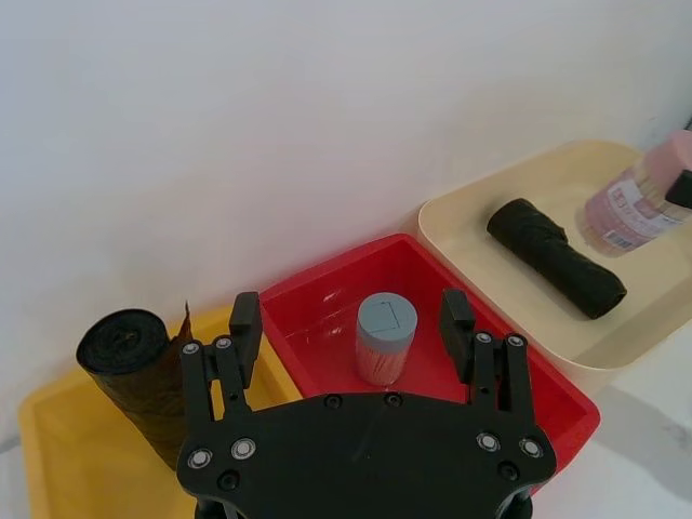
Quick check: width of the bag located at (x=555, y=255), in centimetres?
About 4.7 centimetres, judging by the image.
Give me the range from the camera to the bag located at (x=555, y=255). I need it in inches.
I'd estimate 19.0 inches.
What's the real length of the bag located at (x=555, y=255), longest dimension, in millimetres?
That's around 173 millimetres.
